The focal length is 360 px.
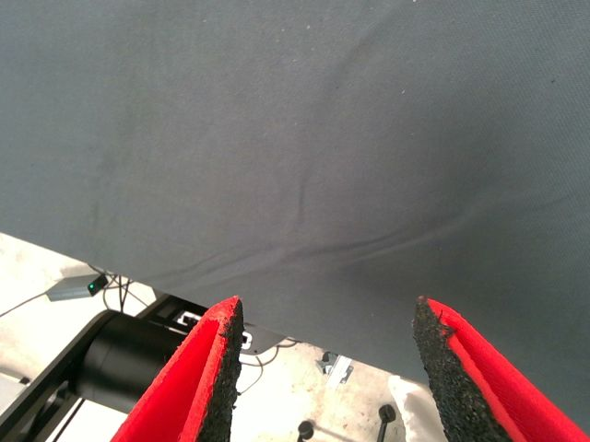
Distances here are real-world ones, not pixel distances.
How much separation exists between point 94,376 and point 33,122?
0.394 meters

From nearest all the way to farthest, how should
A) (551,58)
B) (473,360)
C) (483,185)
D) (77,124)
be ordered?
(473,360) < (551,58) < (483,185) < (77,124)

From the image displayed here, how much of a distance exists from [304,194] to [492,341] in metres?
0.136

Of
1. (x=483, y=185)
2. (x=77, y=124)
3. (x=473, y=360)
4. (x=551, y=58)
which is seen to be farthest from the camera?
(x=77, y=124)

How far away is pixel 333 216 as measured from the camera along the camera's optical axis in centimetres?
19.0

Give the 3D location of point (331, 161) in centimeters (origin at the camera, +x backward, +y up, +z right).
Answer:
(-17.8, 3.3, 1.7)

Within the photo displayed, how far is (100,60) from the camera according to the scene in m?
0.177

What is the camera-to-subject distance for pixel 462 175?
0.169m

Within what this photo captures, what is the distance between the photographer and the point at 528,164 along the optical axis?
0.162 meters

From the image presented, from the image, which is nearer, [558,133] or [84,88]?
[558,133]

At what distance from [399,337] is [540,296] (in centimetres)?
7.8

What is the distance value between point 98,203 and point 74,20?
96 millimetres

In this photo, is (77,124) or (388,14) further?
(77,124)

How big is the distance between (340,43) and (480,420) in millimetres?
149

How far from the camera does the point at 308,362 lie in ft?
4.992

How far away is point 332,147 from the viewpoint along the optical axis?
17.5cm

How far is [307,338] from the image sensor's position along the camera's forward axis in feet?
0.742

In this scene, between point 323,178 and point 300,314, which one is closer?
point 323,178

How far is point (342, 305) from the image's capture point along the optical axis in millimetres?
211

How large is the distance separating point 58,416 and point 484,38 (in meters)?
0.601

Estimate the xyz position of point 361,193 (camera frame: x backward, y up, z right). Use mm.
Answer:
(-182, 17, 33)

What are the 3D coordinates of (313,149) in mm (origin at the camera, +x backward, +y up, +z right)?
(-177, 39, 8)

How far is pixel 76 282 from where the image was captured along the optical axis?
159.6 cm
